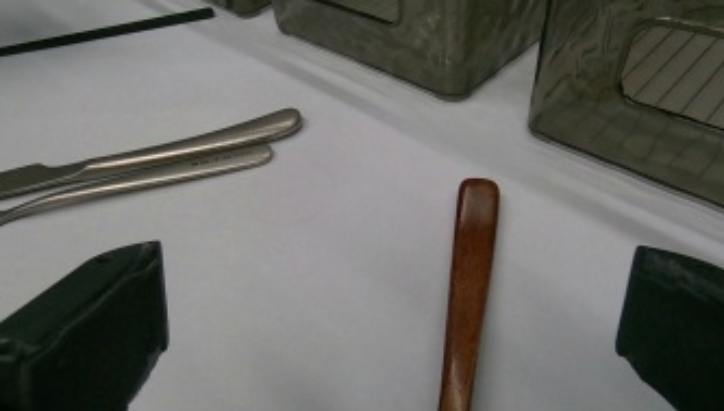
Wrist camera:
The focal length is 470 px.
- From this vantage point, how far off is the brown wooden spoon at pixel (x=466, y=309)?
A. 31.7cm B. 15.1cm
- B
- Distance of point (x=190, y=3) from the lens?
A. 17.7cm B. 36.4cm
- B
- Estimate the depth separation of point (x=338, y=79) relative to point (x=675, y=196).
A. 15.7cm B. 8.4cm
- B
- If I'm looking through this camera, how far away is point (x=683, y=225)?
A. 17.1cm B. 119.3cm C. 62.5cm D. 32.7cm
- A
- Would you say point (x=516, y=94) lies more than 20cm from where the camera is?
A. Yes B. No
- A
